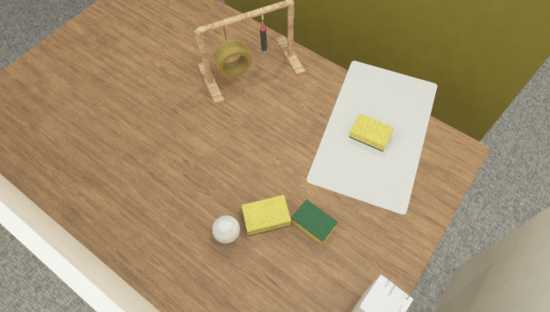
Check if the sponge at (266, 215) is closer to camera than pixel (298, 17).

Yes.

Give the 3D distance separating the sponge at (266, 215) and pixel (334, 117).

Around 36.7 cm.

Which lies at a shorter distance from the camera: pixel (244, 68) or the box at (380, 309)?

The box at (380, 309).

